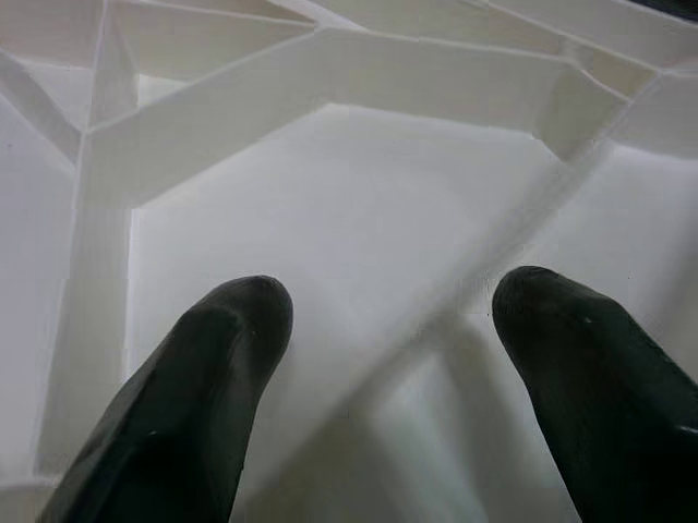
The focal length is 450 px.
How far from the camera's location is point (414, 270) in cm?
13.9

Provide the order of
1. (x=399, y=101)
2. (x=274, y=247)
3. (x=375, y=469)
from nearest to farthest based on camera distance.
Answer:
(x=375, y=469) < (x=274, y=247) < (x=399, y=101)

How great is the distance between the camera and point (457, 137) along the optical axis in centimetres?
18.0

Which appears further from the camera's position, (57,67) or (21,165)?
(57,67)

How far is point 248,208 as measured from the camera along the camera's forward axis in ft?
0.50

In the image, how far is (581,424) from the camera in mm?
69

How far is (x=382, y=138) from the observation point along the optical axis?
0.18m

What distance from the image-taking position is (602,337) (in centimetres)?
6.7

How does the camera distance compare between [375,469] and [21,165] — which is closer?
[375,469]

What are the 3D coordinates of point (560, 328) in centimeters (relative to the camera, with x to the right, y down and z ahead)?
(3.5, 1.2, 7.6)

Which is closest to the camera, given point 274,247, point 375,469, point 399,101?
point 375,469

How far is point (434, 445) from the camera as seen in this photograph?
108mm

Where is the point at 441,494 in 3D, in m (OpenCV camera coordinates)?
(0.020, 0.055, 0.103)

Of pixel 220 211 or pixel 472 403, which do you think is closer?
pixel 472 403

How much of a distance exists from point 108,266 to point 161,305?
0.02 m

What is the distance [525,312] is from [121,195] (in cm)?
12.6

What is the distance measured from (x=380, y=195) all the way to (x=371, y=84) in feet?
0.18

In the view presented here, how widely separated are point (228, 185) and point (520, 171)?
0.358 feet

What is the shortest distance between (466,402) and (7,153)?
172mm

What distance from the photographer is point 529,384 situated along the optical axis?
87 mm

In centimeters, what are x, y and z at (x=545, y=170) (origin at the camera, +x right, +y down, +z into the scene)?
(7.3, -3.5, 16.8)

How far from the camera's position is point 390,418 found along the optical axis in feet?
0.36

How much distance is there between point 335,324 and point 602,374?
7.3 cm
